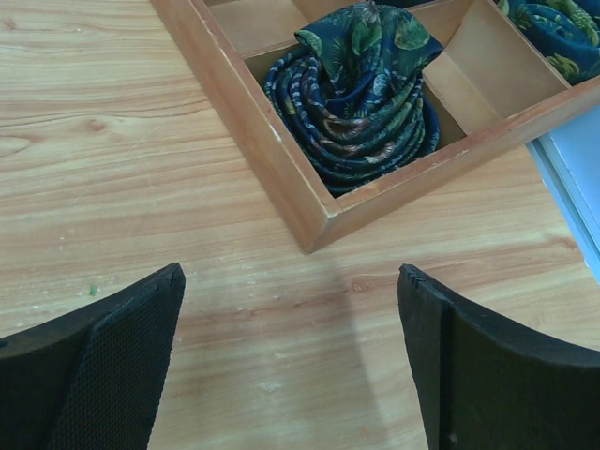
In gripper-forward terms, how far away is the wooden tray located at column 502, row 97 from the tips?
About 5.9in, forward only.
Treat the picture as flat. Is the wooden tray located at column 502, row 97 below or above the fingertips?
The wooden tray located at column 502, row 97 appears above the fingertips in the picture.
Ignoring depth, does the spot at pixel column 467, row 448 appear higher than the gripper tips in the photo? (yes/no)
No.
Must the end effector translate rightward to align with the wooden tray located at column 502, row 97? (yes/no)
yes
